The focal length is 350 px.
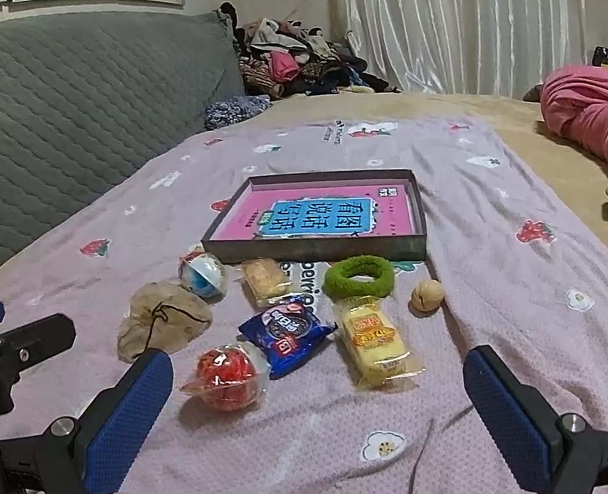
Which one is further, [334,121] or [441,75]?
[441,75]

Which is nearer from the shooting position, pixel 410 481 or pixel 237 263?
pixel 410 481

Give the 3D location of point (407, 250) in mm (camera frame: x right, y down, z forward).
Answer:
(129, 4, 425)

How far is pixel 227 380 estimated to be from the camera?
0.755 ft

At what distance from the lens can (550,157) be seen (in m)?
0.680

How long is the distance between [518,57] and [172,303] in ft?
10.138

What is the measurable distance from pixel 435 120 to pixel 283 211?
69.3cm

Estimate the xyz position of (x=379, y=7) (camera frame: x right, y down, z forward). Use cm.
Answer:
(54.6, -182.2, 216.1)

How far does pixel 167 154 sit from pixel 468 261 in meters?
0.873

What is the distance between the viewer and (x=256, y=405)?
0.257 metres

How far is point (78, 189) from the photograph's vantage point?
2.569 ft

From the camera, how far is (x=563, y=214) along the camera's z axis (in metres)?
0.455

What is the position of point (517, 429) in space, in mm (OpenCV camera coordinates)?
(53, 46, 67)

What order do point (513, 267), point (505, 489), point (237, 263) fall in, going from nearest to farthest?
point (505, 489) → point (513, 267) → point (237, 263)

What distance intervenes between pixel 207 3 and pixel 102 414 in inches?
97.33

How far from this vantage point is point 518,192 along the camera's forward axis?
0.533 m

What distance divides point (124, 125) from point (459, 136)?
3.246ft

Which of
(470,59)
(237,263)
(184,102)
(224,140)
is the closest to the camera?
(237,263)

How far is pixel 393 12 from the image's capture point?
215.7cm

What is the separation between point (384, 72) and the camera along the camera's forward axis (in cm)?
238.3

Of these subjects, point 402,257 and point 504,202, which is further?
point 504,202

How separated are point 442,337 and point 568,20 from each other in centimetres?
333.9

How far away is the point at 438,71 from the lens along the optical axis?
91.70 inches
